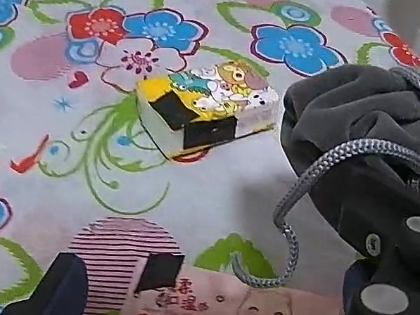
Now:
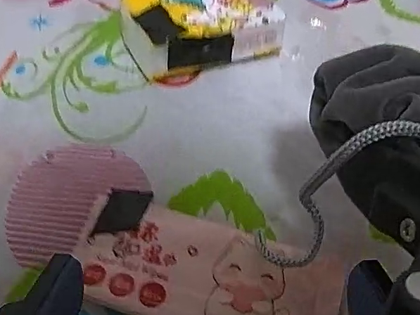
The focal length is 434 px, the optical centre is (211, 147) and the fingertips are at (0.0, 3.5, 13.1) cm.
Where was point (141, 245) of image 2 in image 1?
[179, 297]
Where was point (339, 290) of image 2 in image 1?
out of view
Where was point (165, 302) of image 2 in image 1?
out of view
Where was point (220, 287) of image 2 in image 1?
out of view
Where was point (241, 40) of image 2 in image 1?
[243, 120]
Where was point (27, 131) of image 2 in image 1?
[69, 206]
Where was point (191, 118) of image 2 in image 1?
[206, 189]
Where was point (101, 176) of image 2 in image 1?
[138, 242]
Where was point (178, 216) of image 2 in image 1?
[205, 272]
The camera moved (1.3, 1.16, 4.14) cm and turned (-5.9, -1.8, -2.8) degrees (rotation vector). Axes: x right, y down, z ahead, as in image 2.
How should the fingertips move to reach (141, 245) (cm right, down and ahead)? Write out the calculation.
In image 1: (179, 297)
Lens distortion: small
Corrected for the turn = (179, 297) rotated by (5.9, 1.8, 2.8) degrees = (187, 247)
Shift in x = 187 − 141 = 46 px
Pixels from centre = 187 − 211 = -24 px
Depth = (focal length × move right − pixels from centre × move ahead) / shift = (434 × 1.3 − (-24) × 4.14) / 46 = (564.2 − (-99.36)) / 46 = 663.56 / 46 = 14.4 cm
Right of the camera ≈ -2.4 cm
Down from the camera ≈ 3.4 cm
From the fingertips = (right, down, depth) − fingertips = (-2.4, 3.4, 14.4) − (0.0, 3.5, 13.1) = (-2.4, -0.1, 1.3) cm
Would closing now pinch that exact spot? maybe
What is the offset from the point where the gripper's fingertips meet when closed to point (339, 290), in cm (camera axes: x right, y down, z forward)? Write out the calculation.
In image 1: out of view, so can't triangulate
Depth by eye ≈ 13.7 cm
Right of the camera ≈ 4.3 cm
Down from the camera ≈ 4.8 cm
From the fingertips = (right, down, depth) − fingertips = (4.3, 4.8, 13.7) − (0.0, 3.5, 13.1) = (4.3, 1.3, 0.6) cm
Would closing now pinch that exact spot? maybe
